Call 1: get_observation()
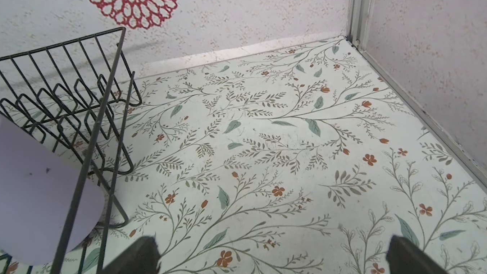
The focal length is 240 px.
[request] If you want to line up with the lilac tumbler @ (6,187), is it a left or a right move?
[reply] Left
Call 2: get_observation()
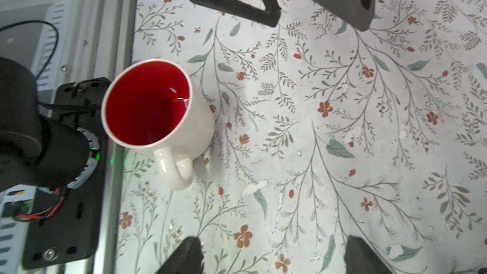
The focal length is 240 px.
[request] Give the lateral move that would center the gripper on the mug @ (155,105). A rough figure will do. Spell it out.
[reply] Left five inches
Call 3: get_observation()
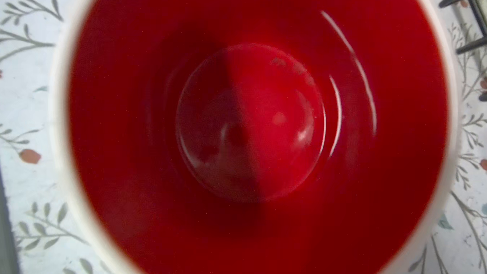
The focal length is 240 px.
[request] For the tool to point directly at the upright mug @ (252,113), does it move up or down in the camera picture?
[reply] Up
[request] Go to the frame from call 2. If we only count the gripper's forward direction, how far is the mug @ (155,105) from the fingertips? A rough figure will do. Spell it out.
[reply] Eight inches
